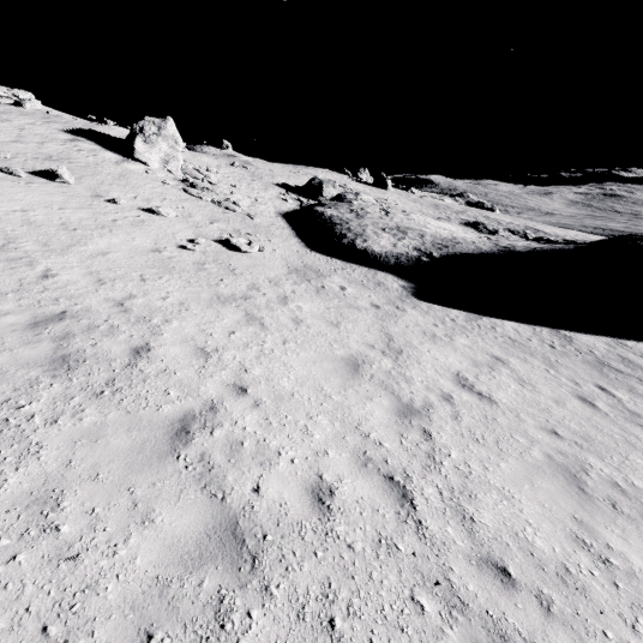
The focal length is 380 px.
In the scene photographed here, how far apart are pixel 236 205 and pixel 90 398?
1924 centimetres

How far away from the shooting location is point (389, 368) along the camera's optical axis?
8579 mm

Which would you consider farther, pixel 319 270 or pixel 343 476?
pixel 319 270

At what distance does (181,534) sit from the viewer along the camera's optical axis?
3.81 meters

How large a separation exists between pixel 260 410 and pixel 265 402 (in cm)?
26

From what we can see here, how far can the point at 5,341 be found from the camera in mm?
6262

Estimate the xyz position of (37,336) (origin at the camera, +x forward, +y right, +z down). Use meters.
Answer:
(6.60, -4.82, 0.24)

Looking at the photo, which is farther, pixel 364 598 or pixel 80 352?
pixel 80 352

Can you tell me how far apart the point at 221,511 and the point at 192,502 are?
0.32 m

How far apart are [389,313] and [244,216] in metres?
12.1

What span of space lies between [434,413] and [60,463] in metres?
5.69

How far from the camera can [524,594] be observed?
4006mm

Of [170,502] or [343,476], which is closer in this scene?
[170,502]

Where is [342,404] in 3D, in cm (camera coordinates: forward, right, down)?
(670, 37, 141)

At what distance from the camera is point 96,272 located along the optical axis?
9813mm

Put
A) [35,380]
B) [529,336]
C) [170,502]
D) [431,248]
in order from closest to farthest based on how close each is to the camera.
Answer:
[170,502]
[35,380]
[529,336]
[431,248]

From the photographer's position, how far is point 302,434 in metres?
5.66

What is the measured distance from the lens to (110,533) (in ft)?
12.1

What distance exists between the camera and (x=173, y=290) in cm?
996

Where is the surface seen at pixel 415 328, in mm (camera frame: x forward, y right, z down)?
(12035, 2957, 173)

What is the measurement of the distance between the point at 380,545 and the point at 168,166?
24986mm

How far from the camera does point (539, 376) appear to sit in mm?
10473

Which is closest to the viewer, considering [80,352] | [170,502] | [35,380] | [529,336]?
[170,502]
